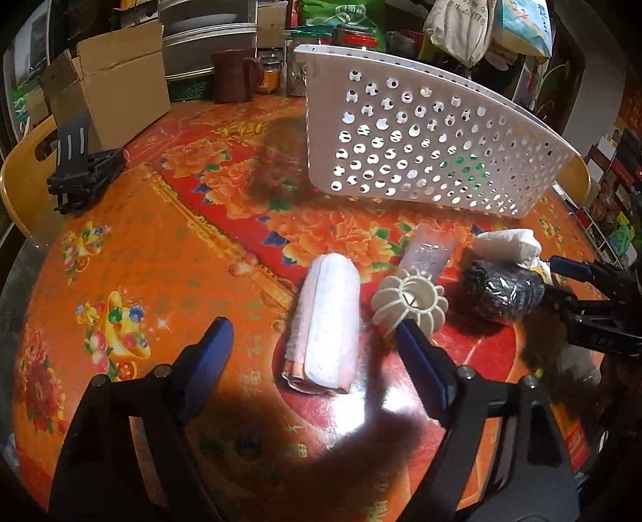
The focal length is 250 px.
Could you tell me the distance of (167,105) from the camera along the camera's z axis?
361mm

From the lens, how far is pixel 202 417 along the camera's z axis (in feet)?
0.333

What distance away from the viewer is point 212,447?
92 millimetres

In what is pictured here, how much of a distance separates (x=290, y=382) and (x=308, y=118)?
0.166 metres

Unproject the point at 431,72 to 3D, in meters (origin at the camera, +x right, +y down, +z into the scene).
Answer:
(0.167, -0.260, 0.251)

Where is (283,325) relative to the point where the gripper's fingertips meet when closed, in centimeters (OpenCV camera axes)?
(-1.8, 0.7, 1.1)

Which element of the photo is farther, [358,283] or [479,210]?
[479,210]

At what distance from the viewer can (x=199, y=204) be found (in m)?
0.202

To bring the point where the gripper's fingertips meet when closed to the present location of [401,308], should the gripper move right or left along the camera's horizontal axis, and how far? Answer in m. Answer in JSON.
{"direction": "right", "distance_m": 0.044}

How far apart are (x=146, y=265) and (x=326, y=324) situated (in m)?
0.143

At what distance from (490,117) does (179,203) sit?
0.880ft

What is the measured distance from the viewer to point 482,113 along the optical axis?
0.399ft

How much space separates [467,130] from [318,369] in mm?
180

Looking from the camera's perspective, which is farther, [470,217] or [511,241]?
[470,217]

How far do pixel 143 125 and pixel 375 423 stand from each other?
50.3 centimetres

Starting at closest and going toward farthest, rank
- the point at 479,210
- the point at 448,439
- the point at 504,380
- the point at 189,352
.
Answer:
the point at 448,439 → the point at 189,352 → the point at 504,380 → the point at 479,210

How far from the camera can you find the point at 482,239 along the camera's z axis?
0.536ft

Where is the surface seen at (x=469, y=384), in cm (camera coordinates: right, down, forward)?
(5.1, 4.3, 6.1)

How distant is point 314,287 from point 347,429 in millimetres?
80

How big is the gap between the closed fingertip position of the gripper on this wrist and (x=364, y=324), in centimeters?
3.5

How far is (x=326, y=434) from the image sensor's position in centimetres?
10.3

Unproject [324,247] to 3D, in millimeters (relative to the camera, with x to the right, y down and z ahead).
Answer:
(8, -5, 182)

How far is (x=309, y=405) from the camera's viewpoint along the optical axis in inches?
4.45

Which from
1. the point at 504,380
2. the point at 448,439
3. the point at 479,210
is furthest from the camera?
the point at 479,210

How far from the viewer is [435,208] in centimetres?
22.3

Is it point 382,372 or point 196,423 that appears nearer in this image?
point 196,423

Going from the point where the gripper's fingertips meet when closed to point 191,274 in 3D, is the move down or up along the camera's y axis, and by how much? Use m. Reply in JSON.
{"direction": "up", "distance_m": 0.021}
